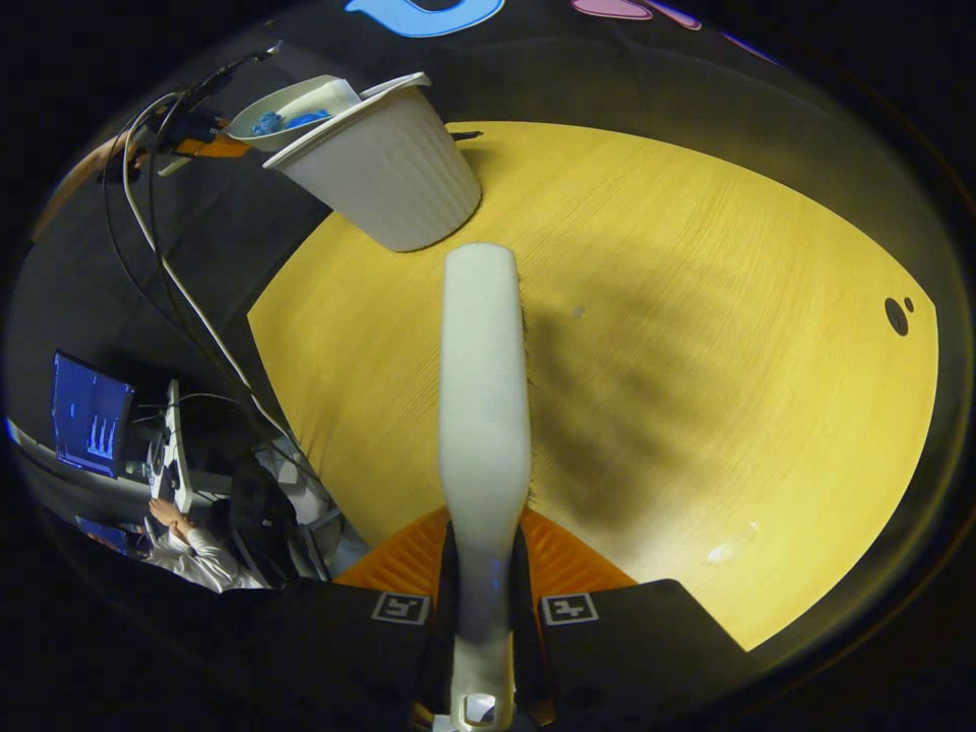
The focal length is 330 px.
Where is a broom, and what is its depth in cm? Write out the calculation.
Pixel: (484, 407)
Endpoints: (442, 487), (528, 488)
Size in pixels = √((528 - 442)² + (488 - 487)²) = 86 px
True size ≈ 2.7 cm
Distance = focal length × true size / size in pixels = 330 × 2.7 / 86 = 10.4 cm
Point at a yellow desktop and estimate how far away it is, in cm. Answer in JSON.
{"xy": [692, 357], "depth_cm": 18.8}
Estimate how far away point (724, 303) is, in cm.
18.7
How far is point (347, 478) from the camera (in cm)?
27.5
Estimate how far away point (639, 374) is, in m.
0.20
